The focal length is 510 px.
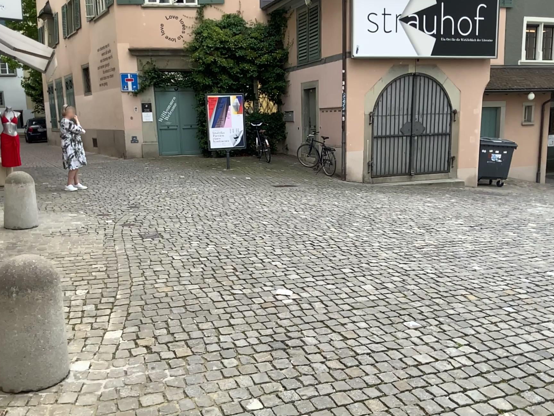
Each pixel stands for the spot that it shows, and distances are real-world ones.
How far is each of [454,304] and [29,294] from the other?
10.4 ft

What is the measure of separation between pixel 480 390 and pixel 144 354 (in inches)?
77.2

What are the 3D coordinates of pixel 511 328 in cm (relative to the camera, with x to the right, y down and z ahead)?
(170, 87, 373)

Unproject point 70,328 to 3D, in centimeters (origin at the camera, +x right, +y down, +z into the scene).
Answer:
(-140, 82, 344)

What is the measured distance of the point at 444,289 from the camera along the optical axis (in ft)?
14.9

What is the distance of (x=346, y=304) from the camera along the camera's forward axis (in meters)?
4.09

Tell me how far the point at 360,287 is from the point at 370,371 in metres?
1.55

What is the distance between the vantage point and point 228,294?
4207mm

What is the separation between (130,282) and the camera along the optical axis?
4.41 m

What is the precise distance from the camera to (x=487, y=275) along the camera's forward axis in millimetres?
4995

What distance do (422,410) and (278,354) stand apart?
36.1 inches

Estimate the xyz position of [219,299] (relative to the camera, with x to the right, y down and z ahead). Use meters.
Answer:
(-0.47, 0.73, 4.09)

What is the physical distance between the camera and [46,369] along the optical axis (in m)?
2.68

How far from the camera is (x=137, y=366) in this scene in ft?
9.72

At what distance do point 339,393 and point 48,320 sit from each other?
1602mm

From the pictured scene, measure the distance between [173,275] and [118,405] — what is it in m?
2.12

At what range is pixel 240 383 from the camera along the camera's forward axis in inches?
111

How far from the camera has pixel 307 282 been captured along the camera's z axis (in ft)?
15.1
